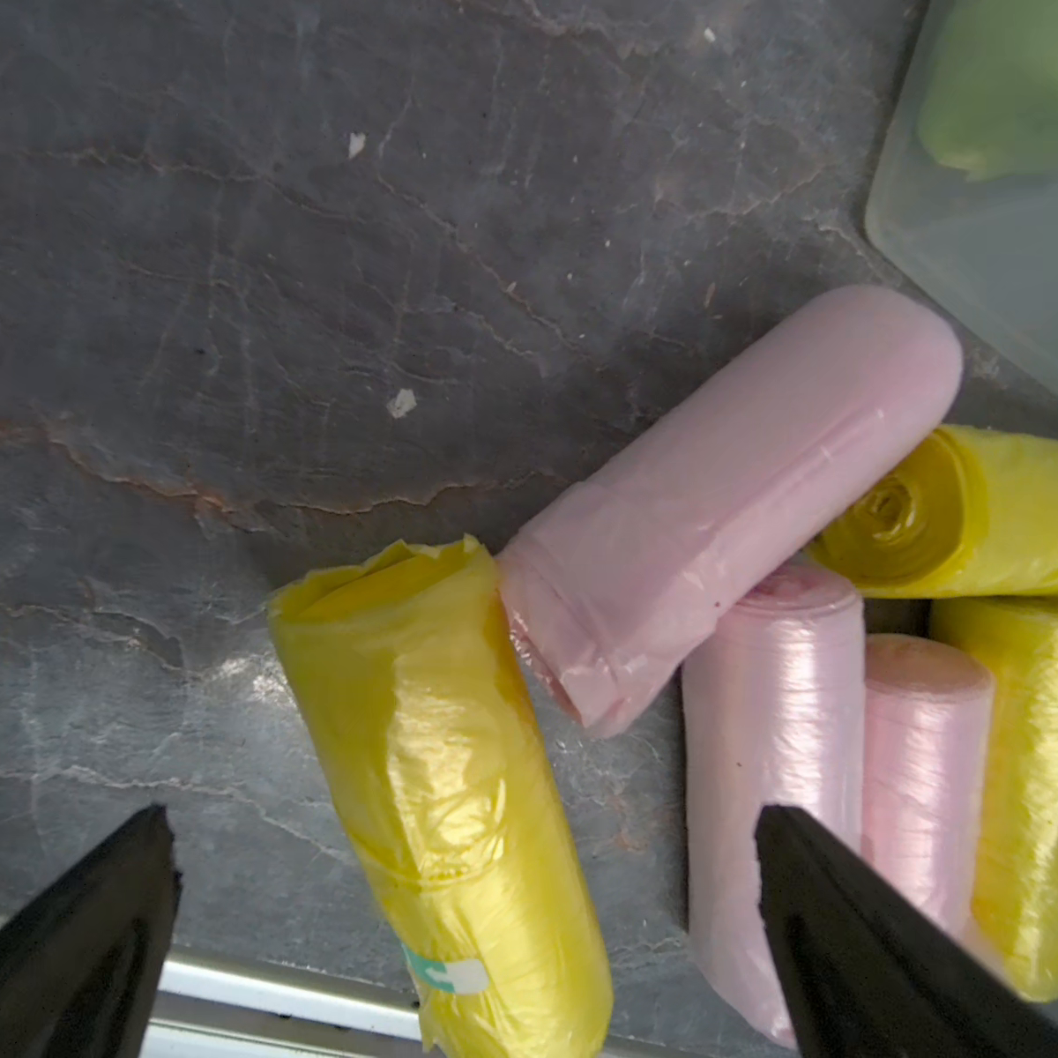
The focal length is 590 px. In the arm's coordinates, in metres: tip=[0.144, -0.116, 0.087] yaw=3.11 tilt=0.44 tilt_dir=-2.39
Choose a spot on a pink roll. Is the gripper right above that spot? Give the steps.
Pink roll: at (653, 545)
Where the gripper would land: (414, 749)
Offset right in the image ~ 0.057 m
Offset up in the image ~ 0.037 m
Image right, in the arm's axes = (cos(yaw), sin(yaw)) = (cos(3.11), sin(3.11)) = (-1.000, 0.032)
Image up, in the arm's axes = (-sin(yaw), cos(yaw)) = (-0.032, -1.000)
Move = offset right * image right + offset up * image up = 0.057 * (-1.000, 0.032) + 0.037 * (-0.032, -1.000) = (-0.058, -0.035) m
New position = tip + move = (0.144, -0.116) + (-0.058, -0.035) = (0.086, -0.151) m
Distance to move = sqrt((-0.058)**2 + (-0.035)**2) = 0.068 m
Lined up (within 0.02 m)? 0.068 >= 0.02, so no
